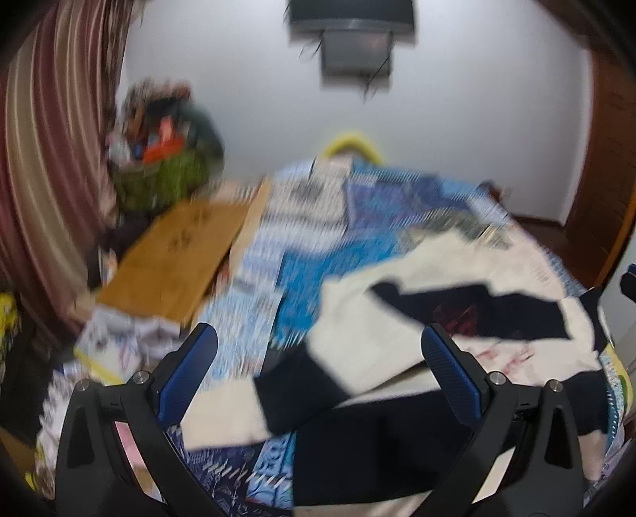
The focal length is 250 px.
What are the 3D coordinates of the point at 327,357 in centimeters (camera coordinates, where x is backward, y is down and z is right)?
(-24.4, 10.6, 0.8)

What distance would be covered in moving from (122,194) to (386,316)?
68.71 inches

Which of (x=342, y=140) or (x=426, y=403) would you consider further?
(x=342, y=140)

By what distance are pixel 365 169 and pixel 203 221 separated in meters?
0.570

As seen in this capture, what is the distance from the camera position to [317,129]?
1.382 meters

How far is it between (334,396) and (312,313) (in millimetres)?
158

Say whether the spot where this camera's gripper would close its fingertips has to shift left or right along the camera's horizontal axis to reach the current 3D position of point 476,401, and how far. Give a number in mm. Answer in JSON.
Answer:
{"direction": "right", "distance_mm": 52}

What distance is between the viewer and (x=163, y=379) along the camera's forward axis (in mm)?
65

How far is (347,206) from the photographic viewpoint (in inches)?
25.62

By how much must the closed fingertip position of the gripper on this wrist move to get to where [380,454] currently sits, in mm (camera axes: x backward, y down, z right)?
(-15, 126, 49)

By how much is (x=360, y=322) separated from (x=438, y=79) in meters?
1.585

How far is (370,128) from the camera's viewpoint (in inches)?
53.03

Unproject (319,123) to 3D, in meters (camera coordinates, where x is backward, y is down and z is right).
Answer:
(-1.357, -0.822, -0.002)

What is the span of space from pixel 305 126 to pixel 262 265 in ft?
3.988

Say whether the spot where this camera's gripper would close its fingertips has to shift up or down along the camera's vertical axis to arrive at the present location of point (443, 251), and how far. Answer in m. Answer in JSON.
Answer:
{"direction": "up", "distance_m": 0.043}

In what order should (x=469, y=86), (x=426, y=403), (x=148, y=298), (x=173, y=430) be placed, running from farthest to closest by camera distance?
1. (x=469, y=86)
2. (x=148, y=298)
3. (x=173, y=430)
4. (x=426, y=403)

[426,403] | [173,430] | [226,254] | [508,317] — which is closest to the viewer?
[426,403]

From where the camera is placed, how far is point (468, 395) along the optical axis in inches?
2.47

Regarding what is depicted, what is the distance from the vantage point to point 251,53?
1073mm

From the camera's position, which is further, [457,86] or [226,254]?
[457,86]

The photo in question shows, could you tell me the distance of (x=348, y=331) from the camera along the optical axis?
0.263m

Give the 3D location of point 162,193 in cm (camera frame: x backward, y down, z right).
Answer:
(-119.8, -37.8, -93.3)

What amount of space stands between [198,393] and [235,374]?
0.058 metres

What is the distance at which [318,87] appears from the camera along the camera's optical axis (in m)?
1.213

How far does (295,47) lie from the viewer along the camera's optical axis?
1051 millimetres

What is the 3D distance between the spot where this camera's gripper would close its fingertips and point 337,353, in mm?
130
